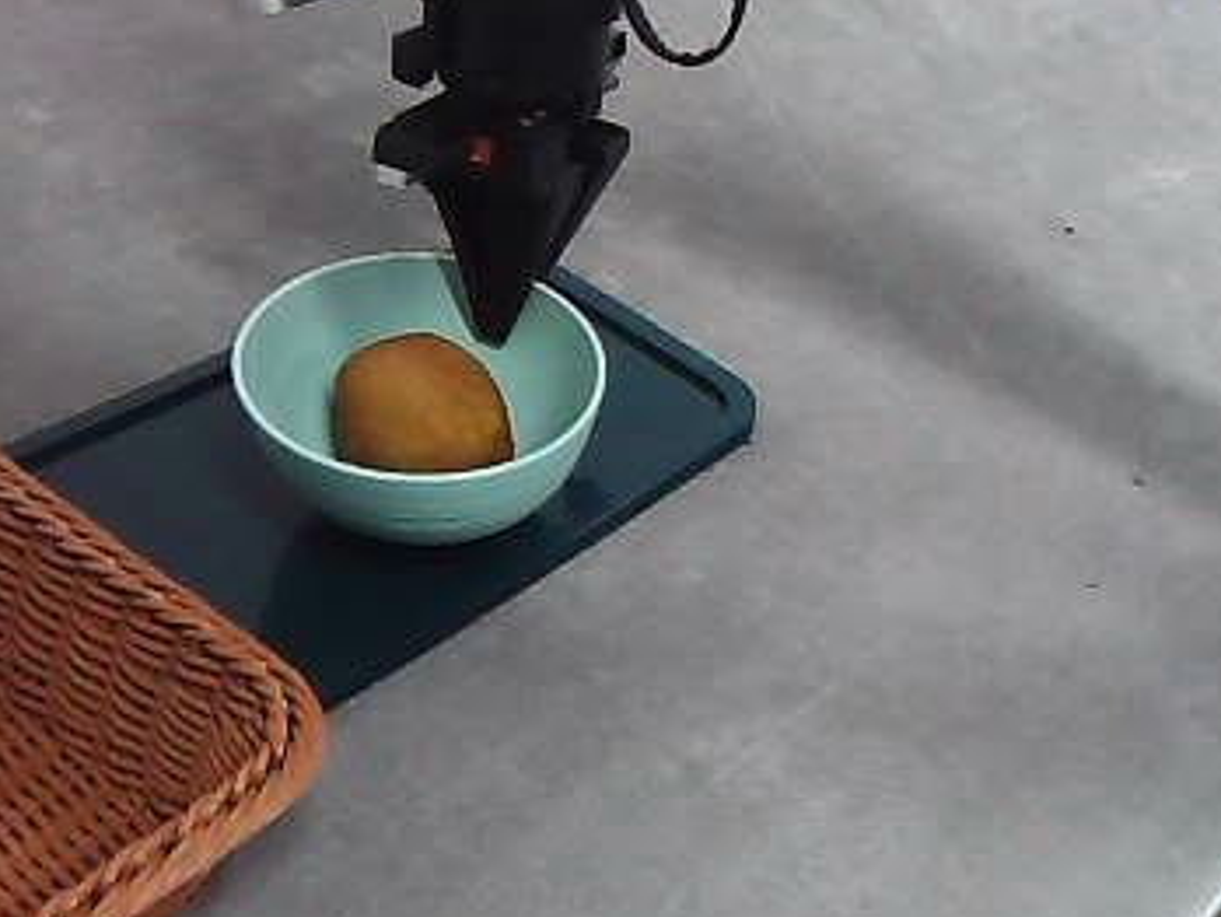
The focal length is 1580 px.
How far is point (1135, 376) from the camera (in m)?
0.72
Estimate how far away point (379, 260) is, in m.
0.57
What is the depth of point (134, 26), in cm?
78.4
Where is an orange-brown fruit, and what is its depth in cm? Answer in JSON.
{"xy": [421, 404], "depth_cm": 54.1}
